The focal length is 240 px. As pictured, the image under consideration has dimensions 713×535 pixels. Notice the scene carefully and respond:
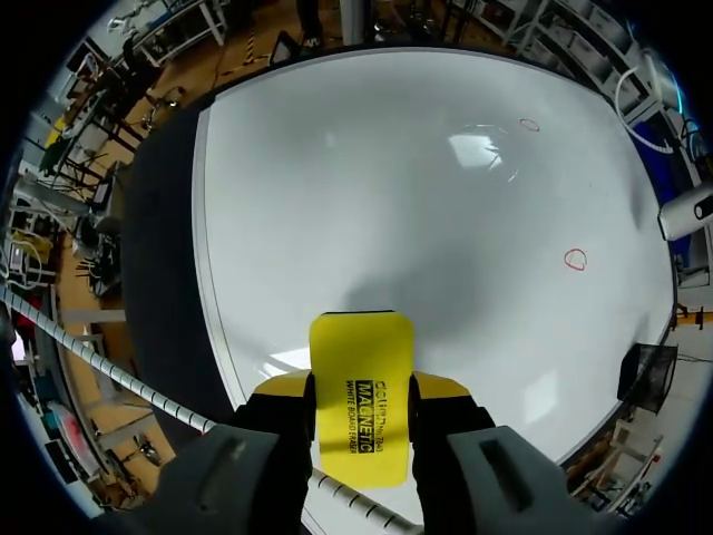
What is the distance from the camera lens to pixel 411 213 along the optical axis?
0.173 m

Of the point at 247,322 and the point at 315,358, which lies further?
the point at 247,322

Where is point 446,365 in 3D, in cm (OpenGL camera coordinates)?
(6.4, -7.0, -16.1)

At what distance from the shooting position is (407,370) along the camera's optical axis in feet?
0.310

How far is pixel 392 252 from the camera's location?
17.0cm

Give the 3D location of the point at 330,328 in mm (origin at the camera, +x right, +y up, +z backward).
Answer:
(-14, -24, -98)

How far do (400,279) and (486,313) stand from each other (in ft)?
0.247

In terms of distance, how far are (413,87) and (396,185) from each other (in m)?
0.133

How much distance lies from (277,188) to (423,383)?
6.88 inches

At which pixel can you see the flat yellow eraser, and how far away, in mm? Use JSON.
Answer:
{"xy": [359, 369], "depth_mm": 93}

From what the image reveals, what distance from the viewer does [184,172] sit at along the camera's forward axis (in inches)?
7.20

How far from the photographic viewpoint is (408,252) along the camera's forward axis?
170 millimetres

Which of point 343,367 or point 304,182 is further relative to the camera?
point 304,182

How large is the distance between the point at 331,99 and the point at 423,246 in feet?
0.568

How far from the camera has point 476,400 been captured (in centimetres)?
15.8

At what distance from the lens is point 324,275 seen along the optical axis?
16.9cm

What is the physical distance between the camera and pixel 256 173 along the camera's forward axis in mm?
180

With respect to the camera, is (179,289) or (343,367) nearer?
(343,367)
